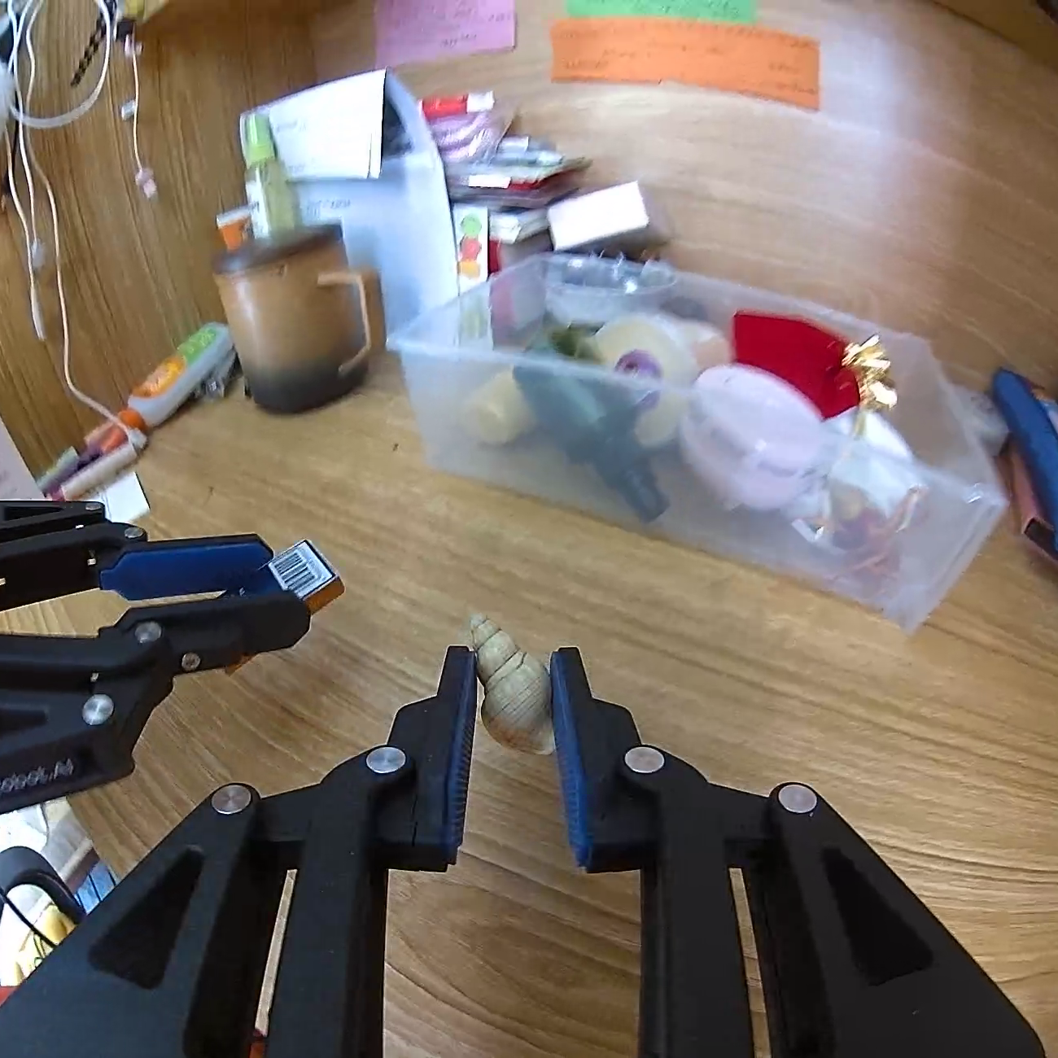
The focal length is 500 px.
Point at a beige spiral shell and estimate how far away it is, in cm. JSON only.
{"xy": [512, 692], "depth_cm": 11.4}
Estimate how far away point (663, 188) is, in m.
0.31
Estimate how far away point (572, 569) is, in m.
0.20
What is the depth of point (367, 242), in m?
0.33
